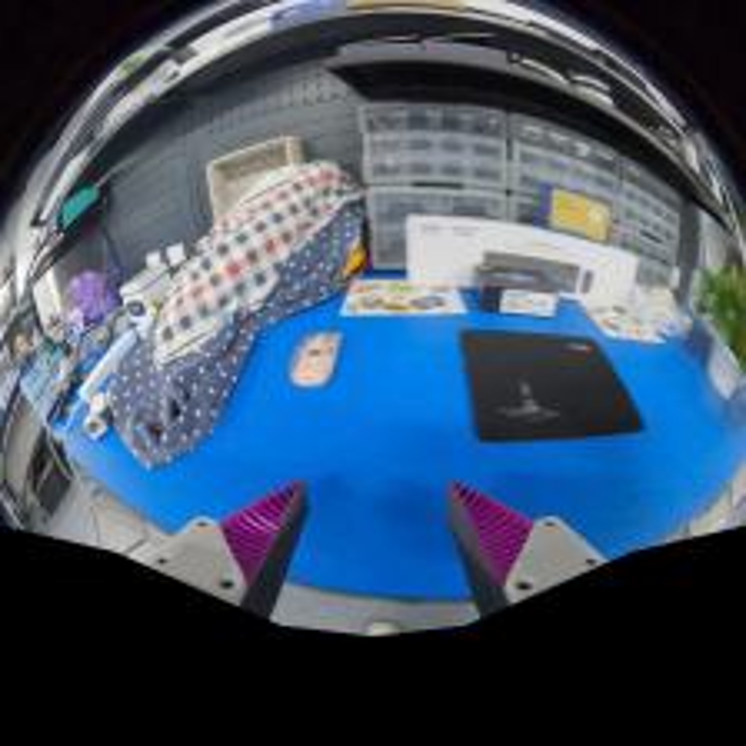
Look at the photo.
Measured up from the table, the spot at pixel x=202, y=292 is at 10.3 cm.
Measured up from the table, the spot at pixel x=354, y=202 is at 17.0 cm.
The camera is 24.0 cm above the table.
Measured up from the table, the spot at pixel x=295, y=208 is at 18.5 cm.
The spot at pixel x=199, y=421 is 2.0 cm above the table.
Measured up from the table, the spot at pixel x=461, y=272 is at 3.9 cm.
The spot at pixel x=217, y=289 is 10.0 cm above the table.
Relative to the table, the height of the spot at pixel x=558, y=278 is 4.9 cm.
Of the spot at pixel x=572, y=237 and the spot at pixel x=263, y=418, the spot at pixel x=572, y=237 is higher.
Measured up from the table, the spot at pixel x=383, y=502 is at 0.0 cm.
